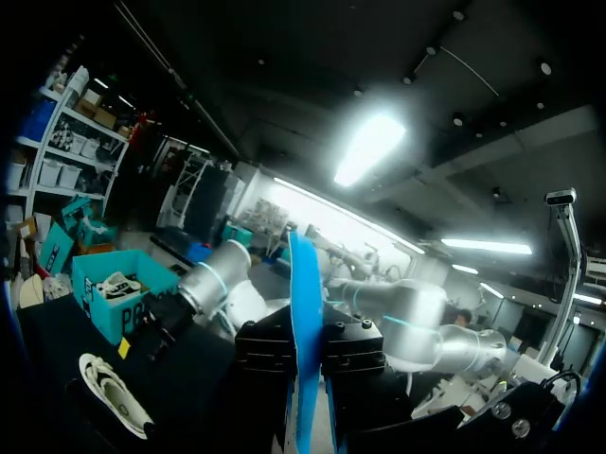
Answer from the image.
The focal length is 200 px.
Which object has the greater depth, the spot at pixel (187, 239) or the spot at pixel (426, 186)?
the spot at pixel (426, 186)
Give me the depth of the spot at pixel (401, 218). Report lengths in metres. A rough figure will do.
5.5 m
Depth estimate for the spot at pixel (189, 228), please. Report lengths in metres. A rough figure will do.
1.7 m
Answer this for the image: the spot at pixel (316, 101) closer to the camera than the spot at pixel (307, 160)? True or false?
true
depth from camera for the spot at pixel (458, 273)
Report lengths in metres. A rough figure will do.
5.3 m
